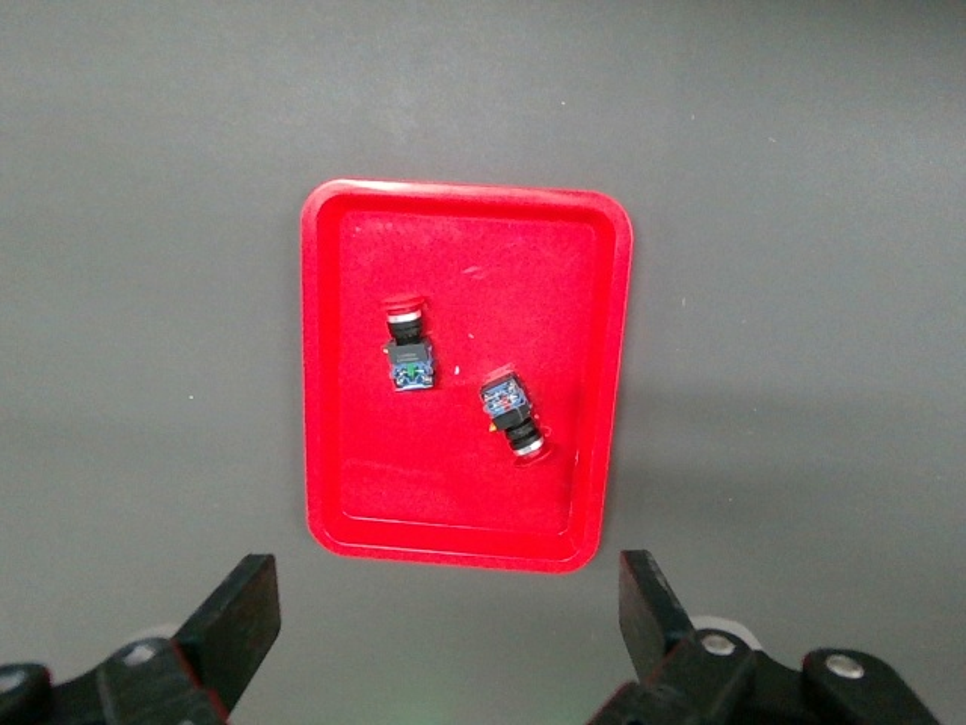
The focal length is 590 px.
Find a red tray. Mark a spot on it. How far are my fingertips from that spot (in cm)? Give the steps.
Where the fingertips would meet: pixel (451, 590), depth ≈ 16.4 cm
Red tray: pixel (521, 271), depth ≈ 49.5 cm
Forward = object depth - fingertip depth = 49.5 - 16.4 = 33.1 cm
Right of the fingertips ≈ 3.9 cm
Down from the fingertips ≈ -14.5 cm
Total distance = √(forward² + right² + down²) = √(33.1² + 3.9² + (-14.5)²) = 36.3 cm
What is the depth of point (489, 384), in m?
0.511
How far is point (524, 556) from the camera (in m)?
0.533
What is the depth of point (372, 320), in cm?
51.3
